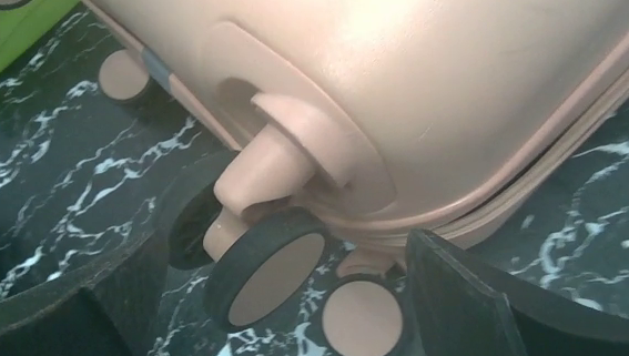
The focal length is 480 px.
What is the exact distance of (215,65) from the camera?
0.557 ft

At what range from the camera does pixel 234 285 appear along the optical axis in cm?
16.1

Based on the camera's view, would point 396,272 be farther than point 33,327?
Yes

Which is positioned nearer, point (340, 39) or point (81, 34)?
point (340, 39)

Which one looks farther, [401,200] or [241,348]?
[241,348]

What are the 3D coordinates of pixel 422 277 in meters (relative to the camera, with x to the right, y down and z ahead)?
(0.029, 0.027, 0.131)

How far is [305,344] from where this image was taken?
1.117ft

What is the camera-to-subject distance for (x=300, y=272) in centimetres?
18.6

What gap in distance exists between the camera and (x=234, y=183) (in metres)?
0.157

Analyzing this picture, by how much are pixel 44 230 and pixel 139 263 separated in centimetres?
38.8

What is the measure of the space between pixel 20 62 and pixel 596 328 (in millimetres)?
625

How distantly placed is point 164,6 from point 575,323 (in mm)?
172

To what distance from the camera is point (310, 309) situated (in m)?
0.348

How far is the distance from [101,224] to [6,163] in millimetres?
157

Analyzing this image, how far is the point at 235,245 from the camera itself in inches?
6.47

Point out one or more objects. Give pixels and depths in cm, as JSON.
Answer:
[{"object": "luggage", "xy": [376, 29], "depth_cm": 14.1}]

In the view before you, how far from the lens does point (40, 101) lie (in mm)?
507

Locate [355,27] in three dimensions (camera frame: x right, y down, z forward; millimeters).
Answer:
(12, -44, 141)
